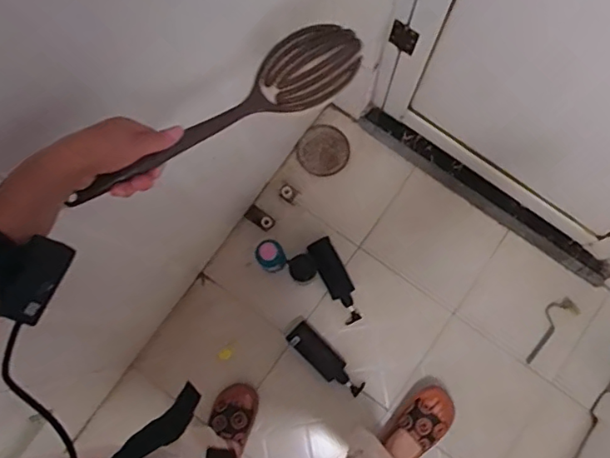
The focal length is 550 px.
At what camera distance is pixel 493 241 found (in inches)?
55.52

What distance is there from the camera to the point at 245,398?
52.16 inches

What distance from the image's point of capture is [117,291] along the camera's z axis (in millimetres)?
1147

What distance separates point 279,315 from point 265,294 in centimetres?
6.2

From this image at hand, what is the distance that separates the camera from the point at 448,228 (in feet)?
4.67

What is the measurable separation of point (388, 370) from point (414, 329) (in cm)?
12.2

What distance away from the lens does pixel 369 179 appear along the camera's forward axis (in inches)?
56.65

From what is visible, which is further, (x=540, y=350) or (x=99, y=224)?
(x=540, y=350)

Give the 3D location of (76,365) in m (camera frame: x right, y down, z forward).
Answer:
(-0.480, 0.287, 1.151)

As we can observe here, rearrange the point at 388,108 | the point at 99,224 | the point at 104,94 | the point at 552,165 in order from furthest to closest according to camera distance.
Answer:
the point at 388,108, the point at 552,165, the point at 99,224, the point at 104,94

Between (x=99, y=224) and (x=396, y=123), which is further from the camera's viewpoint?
(x=396, y=123)

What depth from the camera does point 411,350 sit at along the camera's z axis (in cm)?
137.9

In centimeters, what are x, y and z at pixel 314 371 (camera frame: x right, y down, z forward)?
(2.3, 35.2, 135.5)

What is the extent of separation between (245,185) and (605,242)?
2.808 feet

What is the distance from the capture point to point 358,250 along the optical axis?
1419mm

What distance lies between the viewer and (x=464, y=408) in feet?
4.50

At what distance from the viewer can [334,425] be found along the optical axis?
135.0 cm

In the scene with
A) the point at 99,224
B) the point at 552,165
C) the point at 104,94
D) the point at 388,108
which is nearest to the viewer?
the point at 104,94

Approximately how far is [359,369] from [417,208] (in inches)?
17.18

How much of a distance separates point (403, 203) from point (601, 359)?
617 mm

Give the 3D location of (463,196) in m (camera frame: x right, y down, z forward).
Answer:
(0.415, -0.086, 1.440)

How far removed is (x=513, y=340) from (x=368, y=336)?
36.9cm
